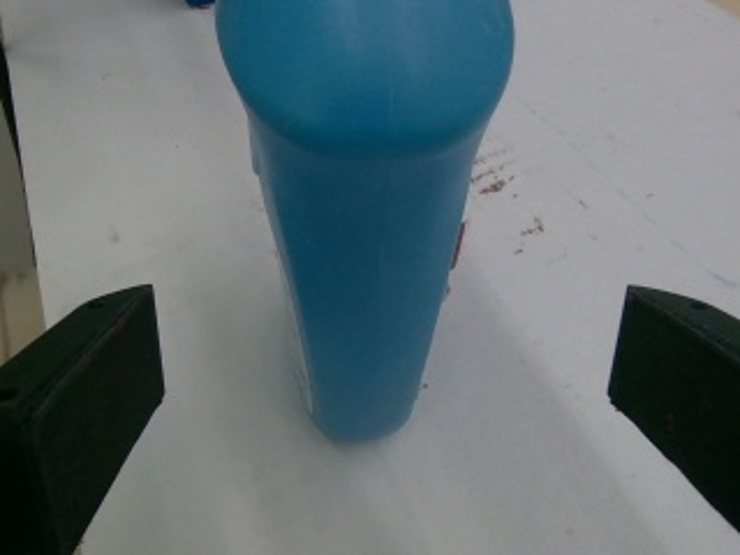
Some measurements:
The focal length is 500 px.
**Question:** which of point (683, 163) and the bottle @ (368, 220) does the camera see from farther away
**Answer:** point (683, 163)

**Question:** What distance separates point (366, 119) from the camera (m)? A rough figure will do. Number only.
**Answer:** 0.08

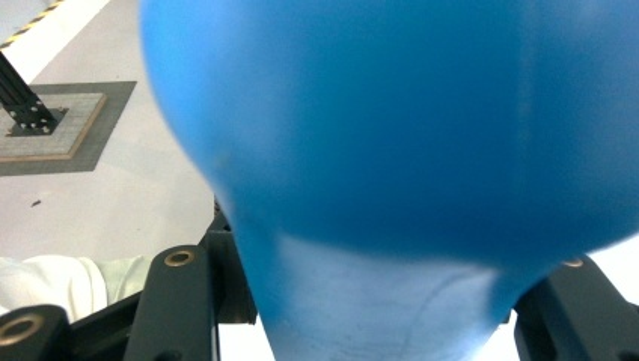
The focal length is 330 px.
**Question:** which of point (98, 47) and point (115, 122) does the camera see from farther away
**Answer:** point (98, 47)

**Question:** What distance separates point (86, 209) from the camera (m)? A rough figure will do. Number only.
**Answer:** 1.14

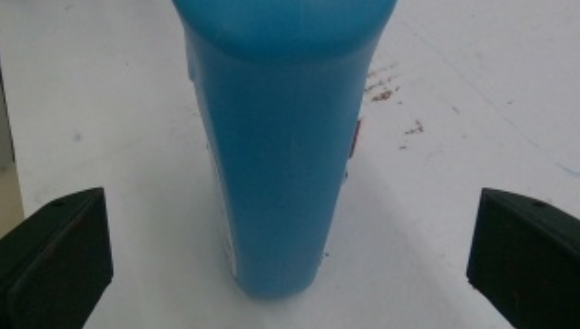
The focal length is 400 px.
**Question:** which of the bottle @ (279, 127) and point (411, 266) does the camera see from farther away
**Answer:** point (411, 266)

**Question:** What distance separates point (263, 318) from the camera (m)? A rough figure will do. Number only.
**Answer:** 0.20

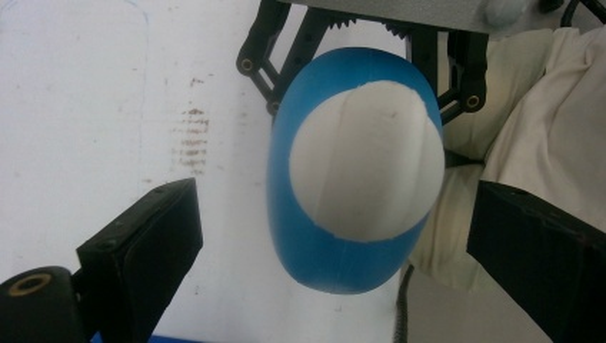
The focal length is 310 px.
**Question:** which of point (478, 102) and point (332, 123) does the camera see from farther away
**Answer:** point (478, 102)

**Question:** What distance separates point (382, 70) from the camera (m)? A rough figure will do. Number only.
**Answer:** 0.09

